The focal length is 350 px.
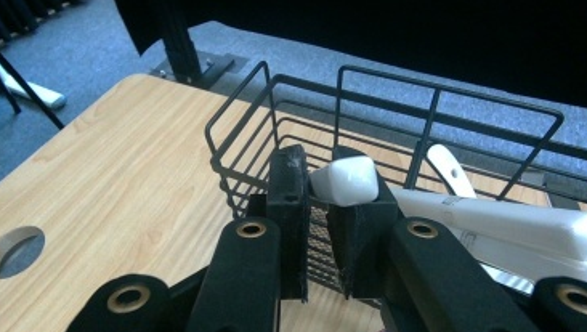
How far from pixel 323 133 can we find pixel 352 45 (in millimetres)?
907

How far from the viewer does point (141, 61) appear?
1.560 metres

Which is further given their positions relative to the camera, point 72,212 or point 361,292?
point 72,212

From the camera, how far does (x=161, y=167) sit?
35.1 centimetres

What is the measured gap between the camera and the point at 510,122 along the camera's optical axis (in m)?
1.220

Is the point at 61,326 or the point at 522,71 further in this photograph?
the point at 522,71

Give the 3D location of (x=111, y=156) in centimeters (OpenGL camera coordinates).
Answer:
(-19.4, 1.0, -36.4)

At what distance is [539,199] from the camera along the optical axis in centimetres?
30.7

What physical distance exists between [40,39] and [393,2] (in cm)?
175.4

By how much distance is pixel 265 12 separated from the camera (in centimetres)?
125.9

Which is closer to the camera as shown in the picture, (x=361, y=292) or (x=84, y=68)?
(x=361, y=292)

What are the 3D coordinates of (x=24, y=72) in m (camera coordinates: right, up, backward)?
(-1.236, 0.428, -1.553)

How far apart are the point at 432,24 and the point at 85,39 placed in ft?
5.337

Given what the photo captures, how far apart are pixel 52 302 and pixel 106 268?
0.148 ft

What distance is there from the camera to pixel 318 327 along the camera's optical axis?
250mm

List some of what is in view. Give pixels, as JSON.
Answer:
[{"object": "black wire basket", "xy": [392, 108]}, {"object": "white spoon handle", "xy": [342, 180]}]

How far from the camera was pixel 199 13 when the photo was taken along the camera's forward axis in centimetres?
137.3

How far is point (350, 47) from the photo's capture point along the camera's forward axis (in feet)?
3.891
